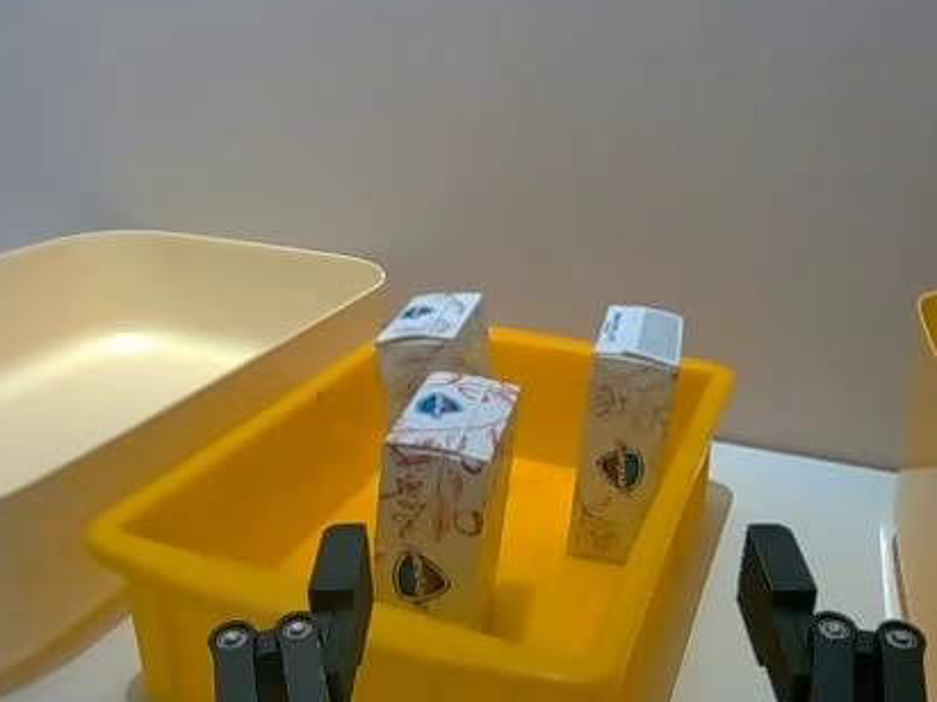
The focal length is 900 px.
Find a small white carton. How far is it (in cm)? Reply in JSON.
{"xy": [639, 349], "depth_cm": 36.0}
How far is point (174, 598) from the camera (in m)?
0.278
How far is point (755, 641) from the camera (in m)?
0.161
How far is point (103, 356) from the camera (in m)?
0.604
